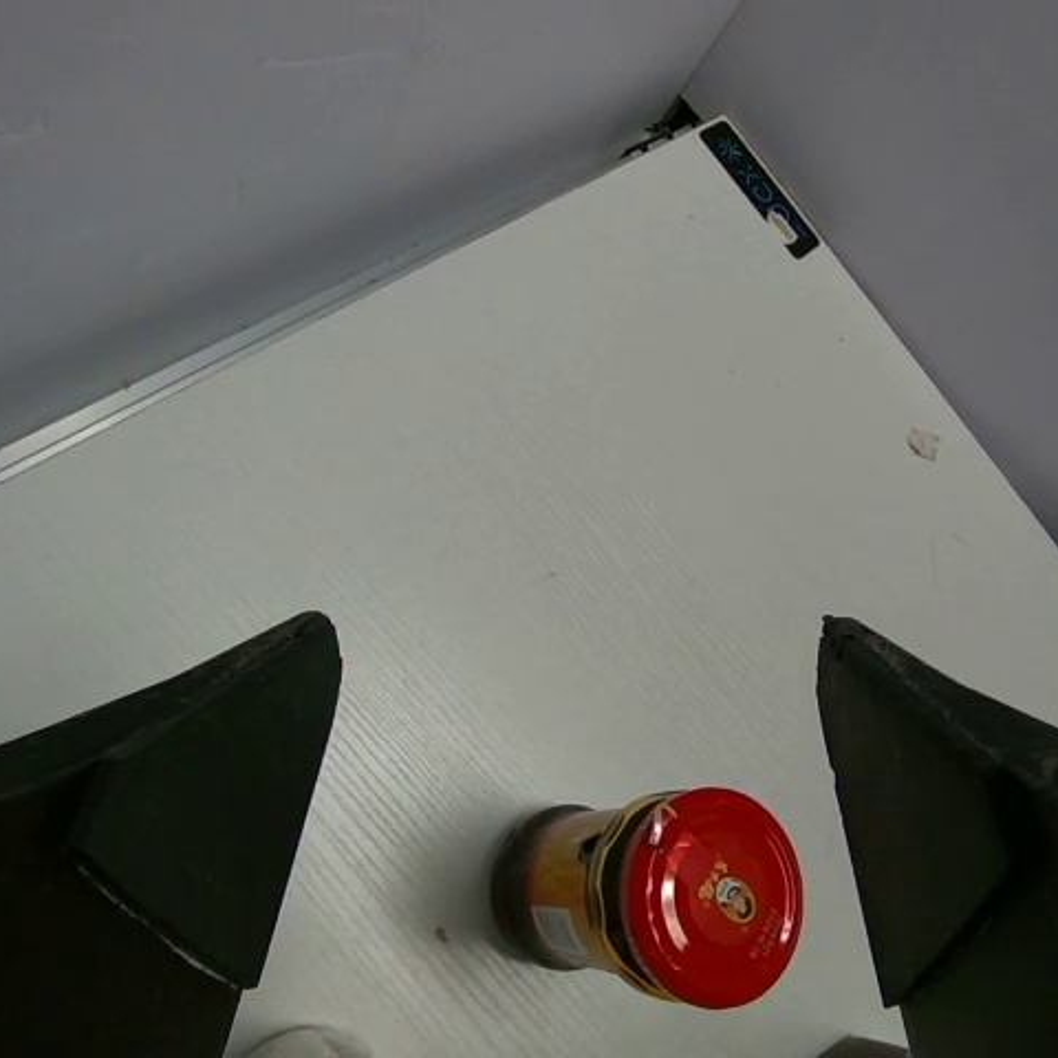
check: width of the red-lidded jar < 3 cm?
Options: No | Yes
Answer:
No
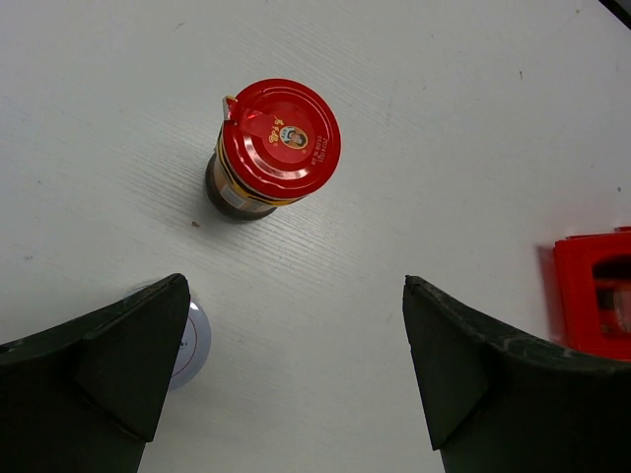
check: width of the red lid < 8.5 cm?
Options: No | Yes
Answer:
Yes
